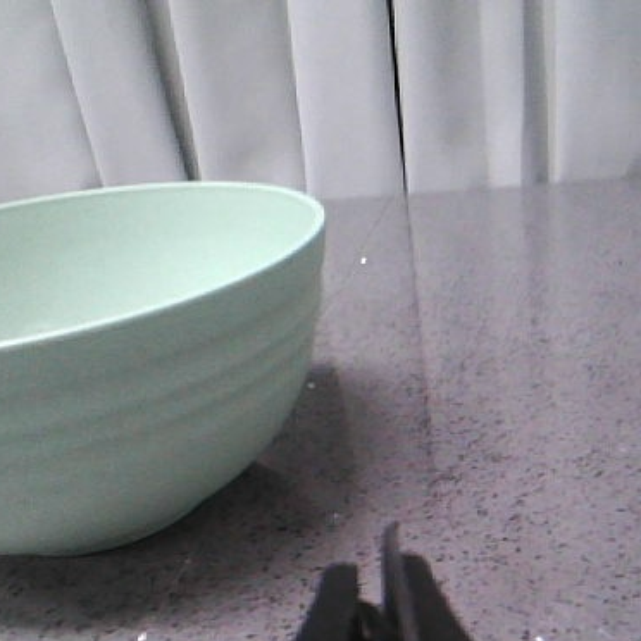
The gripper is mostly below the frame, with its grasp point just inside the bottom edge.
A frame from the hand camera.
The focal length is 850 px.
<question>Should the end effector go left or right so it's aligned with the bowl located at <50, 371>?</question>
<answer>left</answer>
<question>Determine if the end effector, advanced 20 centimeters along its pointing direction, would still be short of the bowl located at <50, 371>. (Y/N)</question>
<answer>N</answer>
